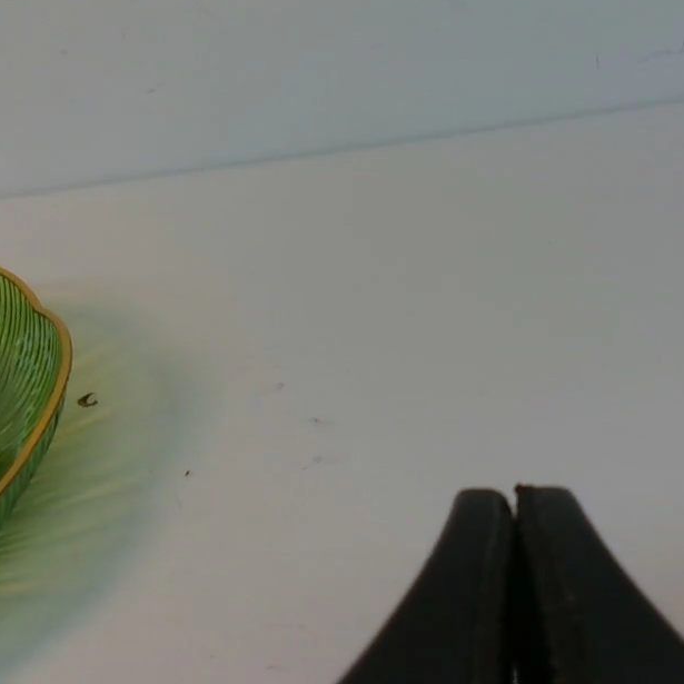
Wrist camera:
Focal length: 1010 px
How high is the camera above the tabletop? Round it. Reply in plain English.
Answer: The camera is 0.25 m above the tabletop.
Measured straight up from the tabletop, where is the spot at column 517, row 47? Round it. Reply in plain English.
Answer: Relative to the tabletop, the height of the spot at column 517, row 47 is 0.05 m.
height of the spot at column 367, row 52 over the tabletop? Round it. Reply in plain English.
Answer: The spot at column 367, row 52 is 0.05 m above the tabletop.
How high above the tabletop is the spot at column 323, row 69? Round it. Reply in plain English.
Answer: The spot at column 323, row 69 is 0.05 m above the tabletop.
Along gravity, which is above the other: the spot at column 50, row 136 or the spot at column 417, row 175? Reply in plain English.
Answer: The one that's higher is the spot at column 50, row 136.
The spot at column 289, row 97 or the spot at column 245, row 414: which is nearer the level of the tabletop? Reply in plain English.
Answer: The one that's lower is the spot at column 245, row 414.
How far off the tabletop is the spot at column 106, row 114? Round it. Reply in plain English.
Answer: Relative to the tabletop, the height of the spot at column 106, row 114 is 0.04 m.
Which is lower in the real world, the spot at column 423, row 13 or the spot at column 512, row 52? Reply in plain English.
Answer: The one that's lower is the spot at column 512, row 52.
